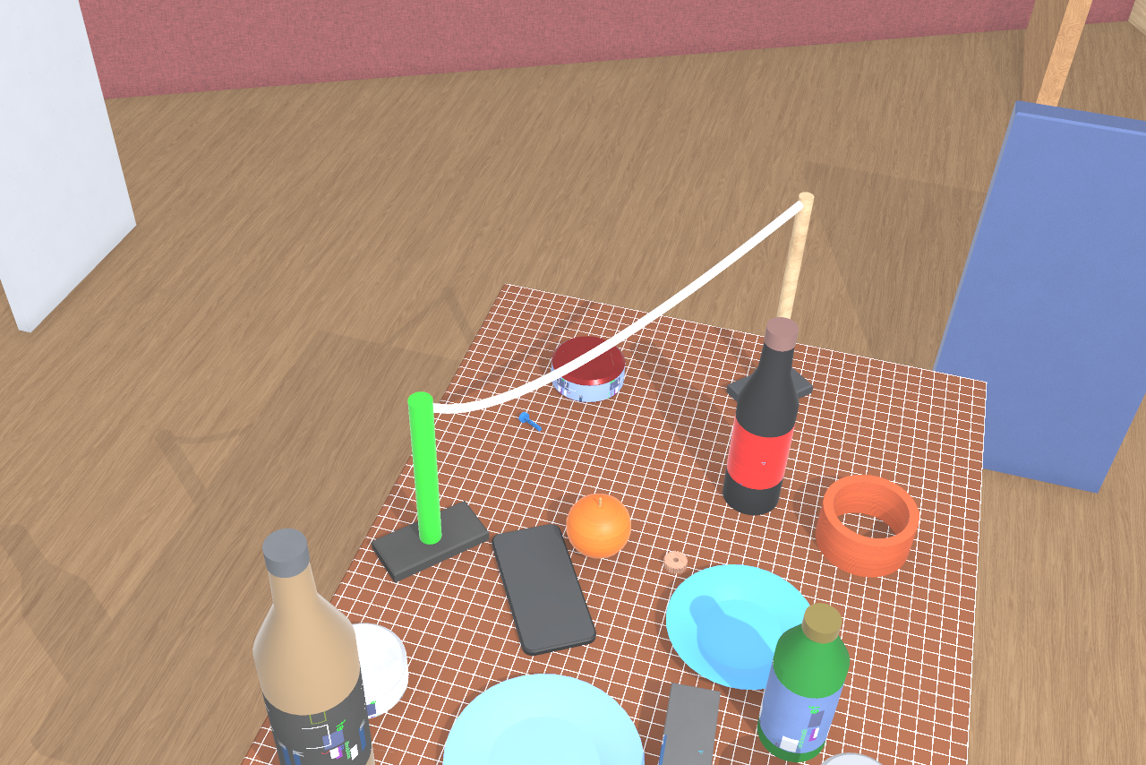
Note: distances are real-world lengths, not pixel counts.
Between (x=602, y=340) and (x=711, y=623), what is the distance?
39.1 cm

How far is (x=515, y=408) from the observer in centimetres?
137.0

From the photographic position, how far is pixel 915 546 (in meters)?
1.236

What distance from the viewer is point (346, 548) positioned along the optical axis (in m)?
2.364

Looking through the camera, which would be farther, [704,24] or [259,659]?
[704,24]

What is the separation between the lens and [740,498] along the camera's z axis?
4.103 ft

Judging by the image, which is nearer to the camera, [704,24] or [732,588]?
[732,588]

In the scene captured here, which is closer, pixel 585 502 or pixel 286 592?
pixel 286 592

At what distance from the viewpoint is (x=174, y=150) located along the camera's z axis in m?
3.413

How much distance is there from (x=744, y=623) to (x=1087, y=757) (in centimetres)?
124.0

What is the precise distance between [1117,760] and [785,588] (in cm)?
124.3

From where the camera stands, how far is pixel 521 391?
3.767 ft

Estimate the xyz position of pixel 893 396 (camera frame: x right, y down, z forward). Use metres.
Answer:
(0.374, 0.016, 1.405)

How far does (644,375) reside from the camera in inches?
55.83

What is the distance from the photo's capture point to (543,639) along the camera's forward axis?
1.129 metres

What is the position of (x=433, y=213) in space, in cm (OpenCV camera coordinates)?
(-37.2, -45.1, 322.0)

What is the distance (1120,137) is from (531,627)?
4.775 ft
